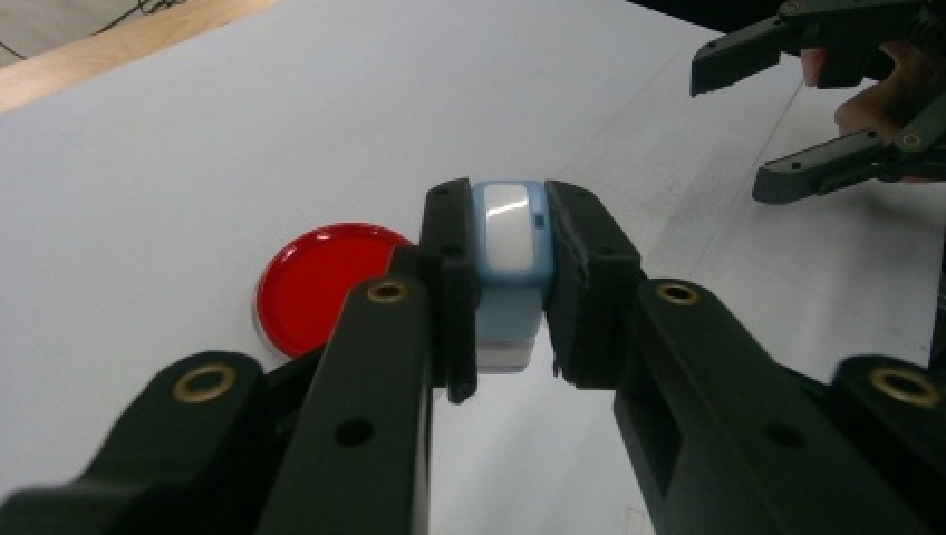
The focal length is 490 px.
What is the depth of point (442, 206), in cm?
10.3
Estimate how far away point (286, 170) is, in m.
0.278
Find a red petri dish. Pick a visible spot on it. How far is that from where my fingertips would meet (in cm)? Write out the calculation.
Where the fingertips would meet: pixel (494, 246), depth ≈ 10.8 cm
Red petri dish: pixel (340, 255), depth ≈ 22.7 cm
Forward = object depth - fingertip depth = 22.7 - 10.8 = 11.9 cm
Right of the fingertips ≈ -6.7 cm
Down from the fingertips ≈ -0.1 cm
Distance = sqrt(forward^2 + right^2 + down^2) = sqrt(11.9^2 + (-6.7)^2 + (-0.1)^2) = 13.7 cm
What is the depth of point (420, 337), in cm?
6.8
